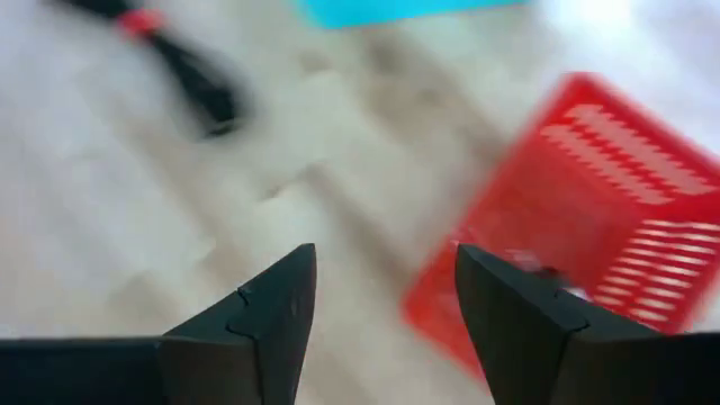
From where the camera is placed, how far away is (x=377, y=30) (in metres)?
0.254

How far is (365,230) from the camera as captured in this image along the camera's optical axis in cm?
24.4

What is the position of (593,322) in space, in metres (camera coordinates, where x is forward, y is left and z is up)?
(0.062, -0.040, -0.021)

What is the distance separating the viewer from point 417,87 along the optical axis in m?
0.251

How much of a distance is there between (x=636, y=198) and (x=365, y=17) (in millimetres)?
214

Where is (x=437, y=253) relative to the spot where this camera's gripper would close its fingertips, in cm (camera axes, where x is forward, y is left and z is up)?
(13.2, -4.1, -1.6)

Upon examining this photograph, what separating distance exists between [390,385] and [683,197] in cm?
20.8

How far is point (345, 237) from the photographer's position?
24.3 cm

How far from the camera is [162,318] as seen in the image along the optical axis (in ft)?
0.786

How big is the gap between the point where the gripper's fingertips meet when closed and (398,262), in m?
0.135

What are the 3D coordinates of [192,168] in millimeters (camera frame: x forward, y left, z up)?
(247, 112, 23)

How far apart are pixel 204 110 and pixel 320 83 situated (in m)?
0.079

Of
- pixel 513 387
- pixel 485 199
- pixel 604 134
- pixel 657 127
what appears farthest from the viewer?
pixel 485 199

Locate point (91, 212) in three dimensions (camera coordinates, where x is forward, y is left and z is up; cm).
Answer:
(24.6, 18.1, -0.7)

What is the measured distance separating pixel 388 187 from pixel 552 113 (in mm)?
106

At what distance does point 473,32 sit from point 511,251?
152 mm

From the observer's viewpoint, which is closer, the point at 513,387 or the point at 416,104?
the point at 513,387

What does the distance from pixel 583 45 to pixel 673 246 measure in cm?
14.3

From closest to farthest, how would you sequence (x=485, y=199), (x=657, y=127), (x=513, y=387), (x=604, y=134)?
(x=513, y=387), (x=657, y=127), (x=604, y=134), (x=485, y=199)

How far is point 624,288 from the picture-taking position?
22.4cm

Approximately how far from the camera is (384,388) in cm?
23.5

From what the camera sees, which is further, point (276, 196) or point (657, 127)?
point (276, 196)

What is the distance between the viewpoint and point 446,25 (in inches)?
9.96

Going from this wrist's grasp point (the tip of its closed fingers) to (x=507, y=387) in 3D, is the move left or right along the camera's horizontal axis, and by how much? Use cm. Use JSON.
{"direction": "right", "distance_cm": 2.1}

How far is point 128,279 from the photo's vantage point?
0.242 meters

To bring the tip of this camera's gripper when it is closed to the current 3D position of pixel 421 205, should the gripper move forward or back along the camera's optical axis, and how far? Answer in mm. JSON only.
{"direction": "forward", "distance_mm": 136}

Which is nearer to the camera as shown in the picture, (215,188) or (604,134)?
(604,134)
